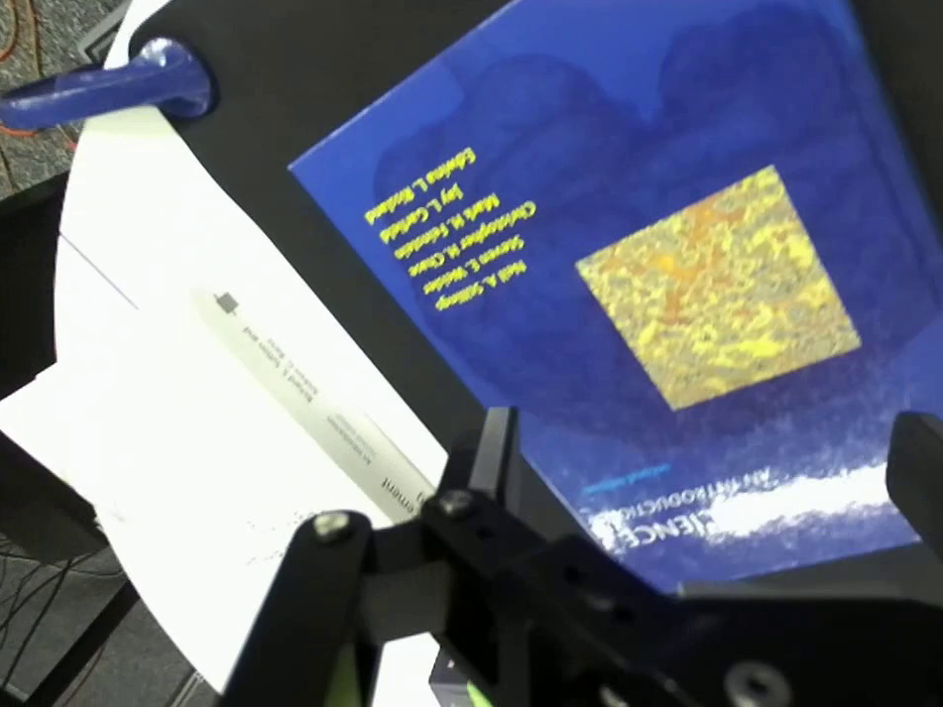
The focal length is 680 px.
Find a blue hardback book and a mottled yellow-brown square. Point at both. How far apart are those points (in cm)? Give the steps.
Blue hardback book: pixel (620, 194), depth ≈ 22.3 cm
Mottled yellow-brown square: pixel (712, 287), depth ≈ 23.5 cm
Difference across the image ≈ 4.4 cm
Depth difference = 23.5 − 22.3 = 1.2 cm
Straight-line distance = √(difference across the image² + depth difference²) = √(4.4² + 1.2²) = 4.6 cm
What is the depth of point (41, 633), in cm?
213.4
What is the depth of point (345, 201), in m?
0.246
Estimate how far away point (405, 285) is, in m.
0.262
